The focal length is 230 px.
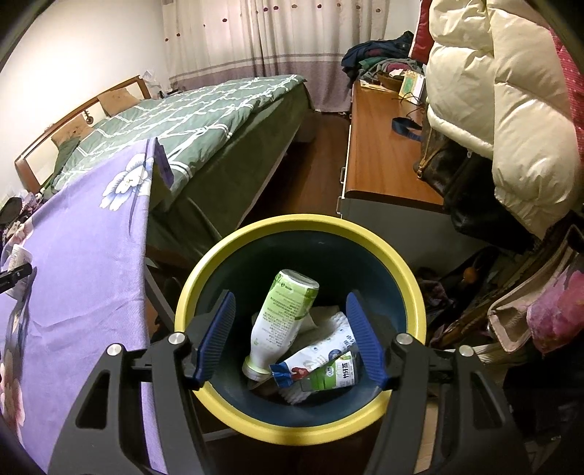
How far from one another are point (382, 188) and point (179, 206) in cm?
54.7

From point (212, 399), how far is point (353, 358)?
6.59 inches

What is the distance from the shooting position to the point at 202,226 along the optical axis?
689 mm

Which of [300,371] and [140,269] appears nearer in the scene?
[140,269]

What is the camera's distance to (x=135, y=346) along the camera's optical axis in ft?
0.39

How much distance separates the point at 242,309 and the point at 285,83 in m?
1.66

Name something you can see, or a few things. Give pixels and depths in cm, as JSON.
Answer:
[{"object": "bin", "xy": [303, 428], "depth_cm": 12.5}, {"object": "green-labelled bottle", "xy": [281, 318], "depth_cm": 23.7}]

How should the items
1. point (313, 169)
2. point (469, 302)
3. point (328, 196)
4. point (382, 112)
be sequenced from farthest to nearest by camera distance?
point (313, 169), point (328, 196), point (382, 112), point (469, 302)

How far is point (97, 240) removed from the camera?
20.0cm

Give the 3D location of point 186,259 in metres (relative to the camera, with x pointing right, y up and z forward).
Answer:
(-0.328, -0.065, 0.662)

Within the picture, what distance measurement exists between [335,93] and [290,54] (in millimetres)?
728

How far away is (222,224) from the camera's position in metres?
0.80

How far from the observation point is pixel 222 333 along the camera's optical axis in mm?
90

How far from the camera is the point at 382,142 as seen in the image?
25.07 inches

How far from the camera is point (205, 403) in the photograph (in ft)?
0.43

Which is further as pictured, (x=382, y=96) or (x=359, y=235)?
(x=382, y=96)

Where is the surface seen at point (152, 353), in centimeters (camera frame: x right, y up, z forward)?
(-4.9, -4.1, 6.1)

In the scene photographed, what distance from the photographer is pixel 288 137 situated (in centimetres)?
136.5
